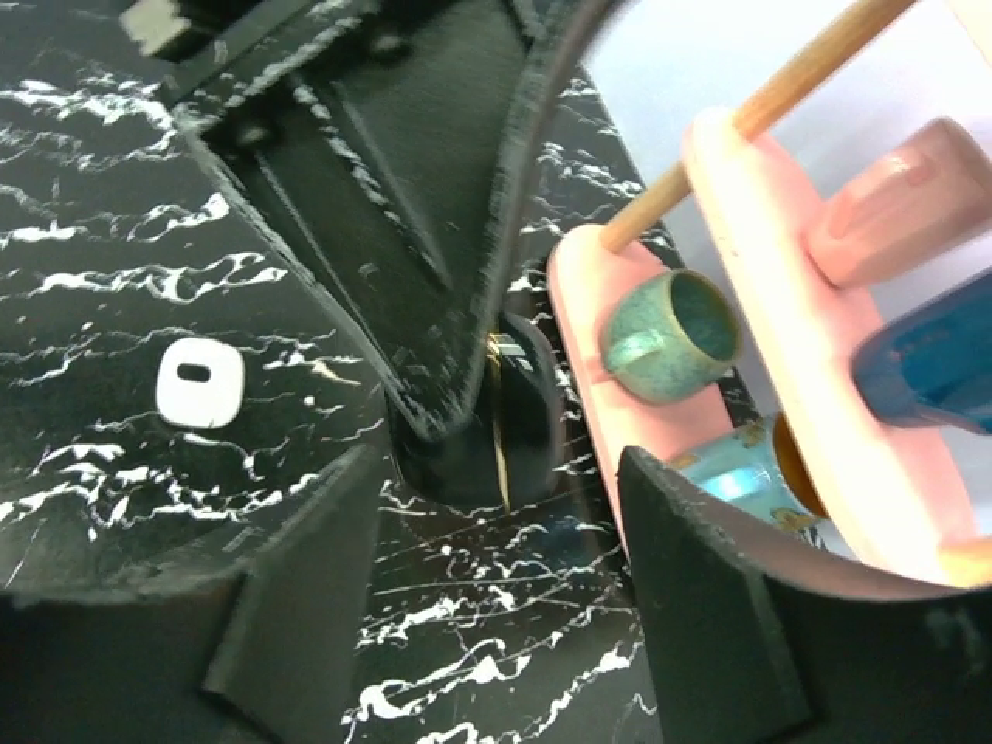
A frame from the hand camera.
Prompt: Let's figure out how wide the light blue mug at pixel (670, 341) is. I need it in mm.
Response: 100

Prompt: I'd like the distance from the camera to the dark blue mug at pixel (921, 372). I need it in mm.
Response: 373

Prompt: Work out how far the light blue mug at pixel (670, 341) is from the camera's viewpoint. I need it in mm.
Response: 473

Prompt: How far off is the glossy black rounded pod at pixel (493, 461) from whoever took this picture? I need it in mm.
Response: 150

